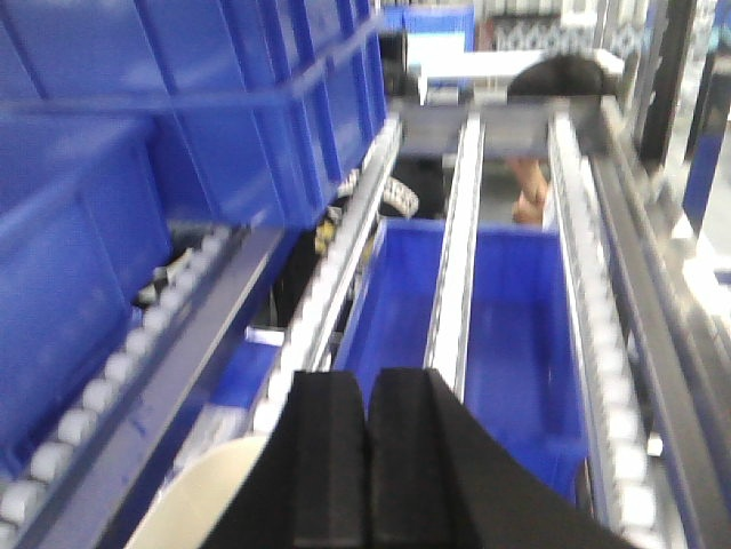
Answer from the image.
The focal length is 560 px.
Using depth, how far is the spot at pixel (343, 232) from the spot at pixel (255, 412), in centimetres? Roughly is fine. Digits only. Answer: 30
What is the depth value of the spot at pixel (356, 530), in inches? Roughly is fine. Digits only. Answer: 3
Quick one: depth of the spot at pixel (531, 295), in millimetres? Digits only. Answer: 1045
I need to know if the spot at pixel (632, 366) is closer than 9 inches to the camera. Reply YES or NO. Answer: NO.
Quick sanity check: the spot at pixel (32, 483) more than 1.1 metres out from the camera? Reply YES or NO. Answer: NO.
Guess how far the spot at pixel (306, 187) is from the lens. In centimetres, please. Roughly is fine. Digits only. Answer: 68
